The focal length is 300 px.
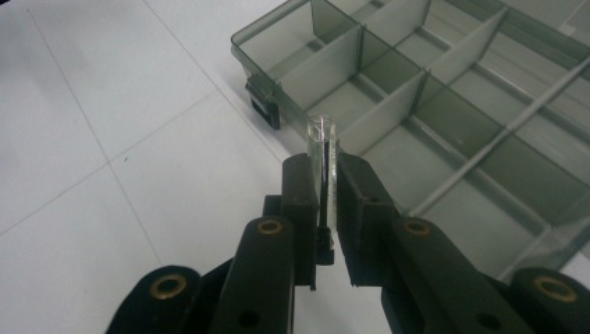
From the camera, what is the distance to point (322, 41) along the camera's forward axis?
0.225 m

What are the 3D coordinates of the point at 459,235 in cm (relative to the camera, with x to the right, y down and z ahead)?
(8.8, 3.6, 15.9)

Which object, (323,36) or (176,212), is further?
(323,36)

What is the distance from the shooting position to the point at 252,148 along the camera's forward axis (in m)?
0.198

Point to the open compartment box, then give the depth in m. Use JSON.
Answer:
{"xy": [418, 89], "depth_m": 0.165}

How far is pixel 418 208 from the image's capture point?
0.159 metres

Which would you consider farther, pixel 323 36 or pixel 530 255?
pixel 323 36

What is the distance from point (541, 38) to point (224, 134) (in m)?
0.192

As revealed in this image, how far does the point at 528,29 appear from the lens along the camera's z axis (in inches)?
6.45

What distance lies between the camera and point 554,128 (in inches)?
6.97

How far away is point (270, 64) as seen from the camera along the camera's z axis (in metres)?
0.219

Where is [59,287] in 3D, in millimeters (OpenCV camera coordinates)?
(-138, 70, 176)

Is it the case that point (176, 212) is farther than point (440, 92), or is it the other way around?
point (176, 212)

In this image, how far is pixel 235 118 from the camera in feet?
0.687

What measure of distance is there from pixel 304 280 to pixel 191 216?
4.91 inches

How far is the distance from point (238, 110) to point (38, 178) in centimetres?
14.9

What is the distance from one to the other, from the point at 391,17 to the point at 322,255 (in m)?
0.164

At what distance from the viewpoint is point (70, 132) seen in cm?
22.4
